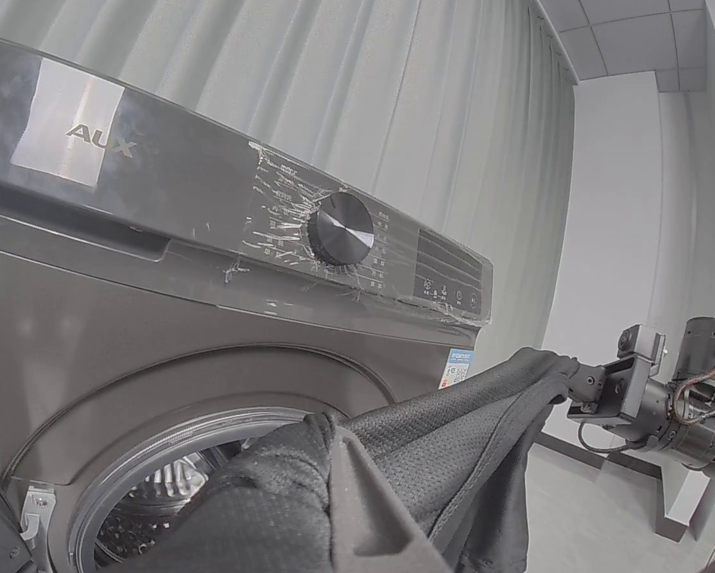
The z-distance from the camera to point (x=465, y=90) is 125.0 cm.
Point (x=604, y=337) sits 202.0 cm from the camera.
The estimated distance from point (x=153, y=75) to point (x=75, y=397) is 68.9 cm.
